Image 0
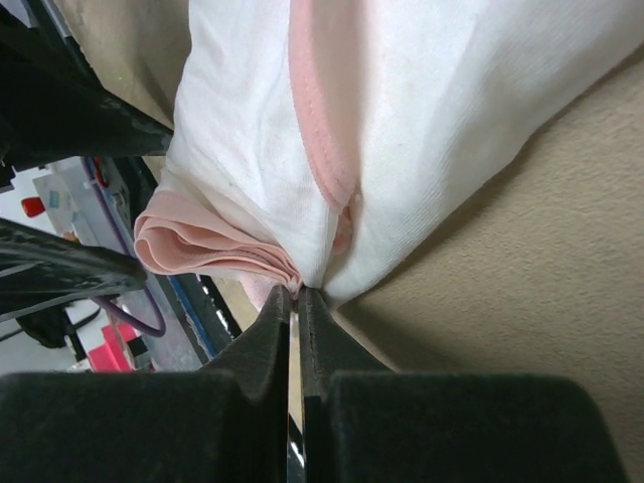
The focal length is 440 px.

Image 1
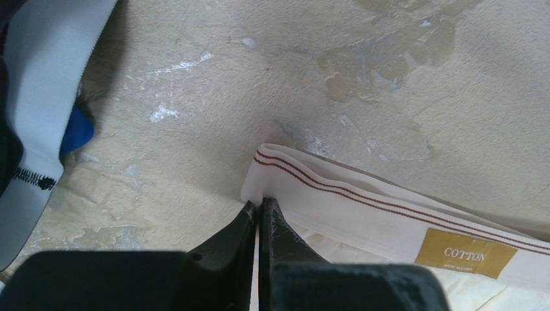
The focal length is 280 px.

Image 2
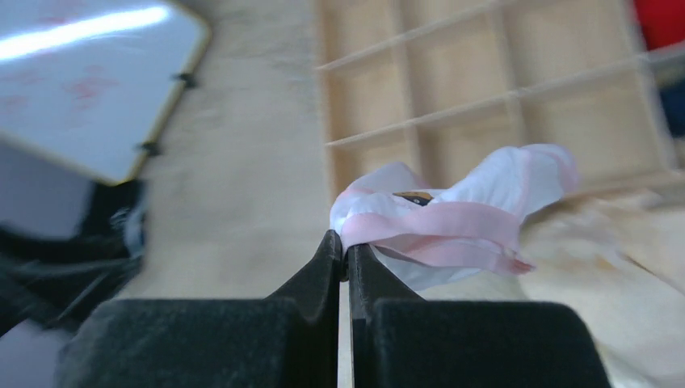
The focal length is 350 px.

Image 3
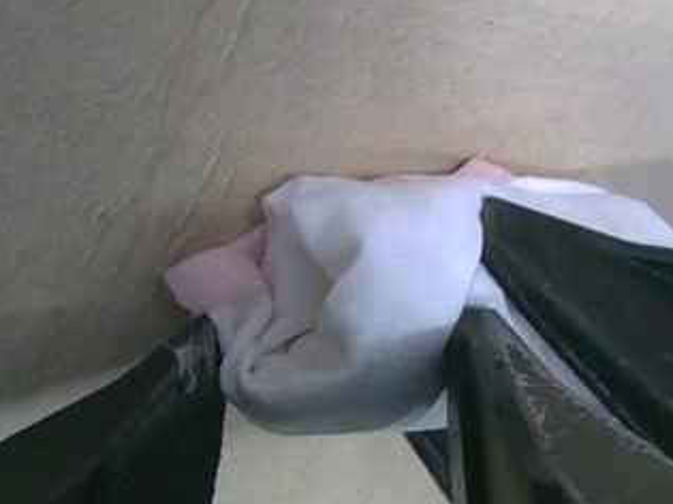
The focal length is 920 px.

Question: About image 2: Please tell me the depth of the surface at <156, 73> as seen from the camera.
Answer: 62.4 cm

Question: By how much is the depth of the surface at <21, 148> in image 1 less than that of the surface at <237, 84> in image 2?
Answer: 47.6 cm

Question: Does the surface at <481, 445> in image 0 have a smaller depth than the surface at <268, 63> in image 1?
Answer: yes

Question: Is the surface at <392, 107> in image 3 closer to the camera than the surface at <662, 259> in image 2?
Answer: yes

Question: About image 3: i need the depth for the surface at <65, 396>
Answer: 14.7 cm

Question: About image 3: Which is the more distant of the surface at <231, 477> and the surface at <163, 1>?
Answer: the surface at <231, 477>

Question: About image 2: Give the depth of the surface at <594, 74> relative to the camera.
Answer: 32.7 cm

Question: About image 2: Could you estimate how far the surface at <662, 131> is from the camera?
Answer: 30.5 cm

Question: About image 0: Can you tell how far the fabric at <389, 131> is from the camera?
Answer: 8.5 cm

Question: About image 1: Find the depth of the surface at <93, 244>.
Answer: 16.4 cm

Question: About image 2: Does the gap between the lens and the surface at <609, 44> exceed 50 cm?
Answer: no

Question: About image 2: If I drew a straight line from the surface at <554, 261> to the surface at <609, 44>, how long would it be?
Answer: 20.9 cm

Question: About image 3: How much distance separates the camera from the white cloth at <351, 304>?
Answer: 13.8 cm

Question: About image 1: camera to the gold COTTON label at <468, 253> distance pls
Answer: 16.7 cm

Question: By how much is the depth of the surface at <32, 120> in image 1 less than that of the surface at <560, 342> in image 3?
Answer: 4.0 cm

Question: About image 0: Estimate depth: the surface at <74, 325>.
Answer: 240.6 cm

